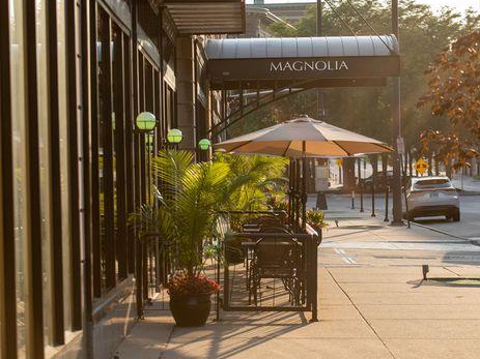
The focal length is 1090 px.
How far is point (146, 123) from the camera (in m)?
10.961
